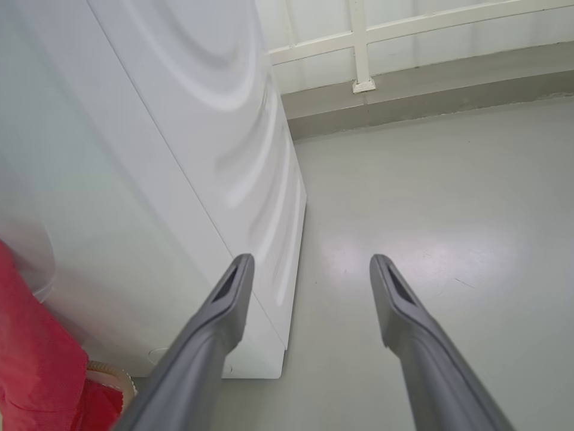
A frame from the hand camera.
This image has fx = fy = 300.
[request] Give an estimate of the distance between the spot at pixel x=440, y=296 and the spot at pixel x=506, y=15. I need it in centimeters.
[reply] 89.8 cm
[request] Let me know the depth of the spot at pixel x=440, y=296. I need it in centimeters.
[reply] 45.4 cm
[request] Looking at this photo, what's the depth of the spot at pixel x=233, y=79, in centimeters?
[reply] 35.3 cm
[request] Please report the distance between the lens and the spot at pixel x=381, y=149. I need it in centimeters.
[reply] 82.8 cm
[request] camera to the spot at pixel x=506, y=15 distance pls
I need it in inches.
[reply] 31.6 in
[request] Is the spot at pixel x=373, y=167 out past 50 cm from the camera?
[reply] Yes
